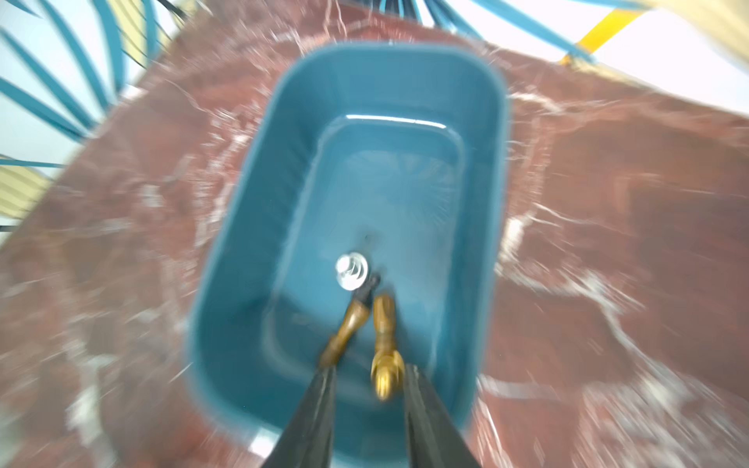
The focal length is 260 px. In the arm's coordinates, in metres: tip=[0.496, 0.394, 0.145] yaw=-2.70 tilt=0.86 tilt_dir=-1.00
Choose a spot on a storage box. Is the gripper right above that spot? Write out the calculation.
Storage box: pixel (258, 226)
Going straight down, the gripper lands at: (386, 365)
Offset right in the image ≈ -0.093 m
Offset up in the image ≈ 0.087 m
Image right, in the arm's axes = (cos(yaw), sin(yaw)) = (cos(-2.70), sin(-2.70)) = (-0.904, -0.427)
Image up, in the arm's axes = (-sin(yaw), cos(yaw)) = (0.427, -0.904)
Move = offset right · image right + offset up · image up = -0.093 · (-0.904, -0.427) + 0.087 · (0.427, -0.904) = (0.121, -0.039) m
New position = tip + move = (0.496, 0.394) + (0.121, -0.039) = (0.617, 0.355) m
Length of the move = √(0.121² + (-0.039)²) = 0.127 m
Lined up (within 0.02 m)? 0.127 ≥ 0.02, so no
